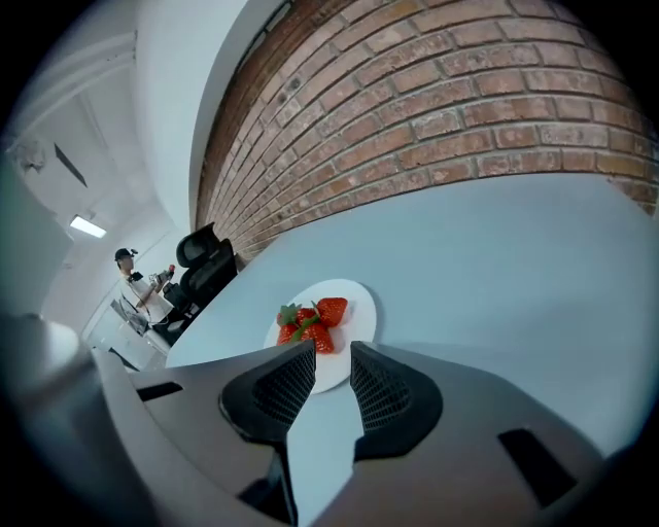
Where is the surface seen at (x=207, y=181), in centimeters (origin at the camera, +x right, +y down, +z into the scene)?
(-92.5, -62.3, 91.4)

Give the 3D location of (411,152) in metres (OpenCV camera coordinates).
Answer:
(0.201, -0.274, 0.308)

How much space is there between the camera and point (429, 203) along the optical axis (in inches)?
11.10

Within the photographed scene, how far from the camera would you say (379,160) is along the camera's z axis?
36.3cm

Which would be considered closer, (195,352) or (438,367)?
(438,367)

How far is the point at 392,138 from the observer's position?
0.31 m

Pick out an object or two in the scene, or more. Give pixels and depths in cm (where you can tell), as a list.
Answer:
- plate (356, 306): 16.9 cm
- person (130, 275)

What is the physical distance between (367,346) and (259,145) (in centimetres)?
75.4

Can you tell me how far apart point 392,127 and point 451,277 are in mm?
376

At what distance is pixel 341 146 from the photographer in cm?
38.8

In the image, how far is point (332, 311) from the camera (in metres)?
0.16

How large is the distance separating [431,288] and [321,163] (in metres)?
0.49

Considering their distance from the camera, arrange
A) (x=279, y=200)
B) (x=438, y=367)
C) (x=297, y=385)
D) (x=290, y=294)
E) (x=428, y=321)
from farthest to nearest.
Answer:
(x=279, y=200), (x=290, y=294), (x=428, y=321), (x=297, y=385), (x=438, y=367)

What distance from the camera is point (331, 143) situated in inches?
15.54

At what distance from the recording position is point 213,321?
1.262ft

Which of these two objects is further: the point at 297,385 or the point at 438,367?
the point at 297,385

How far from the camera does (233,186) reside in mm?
808

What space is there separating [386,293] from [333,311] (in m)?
0.07
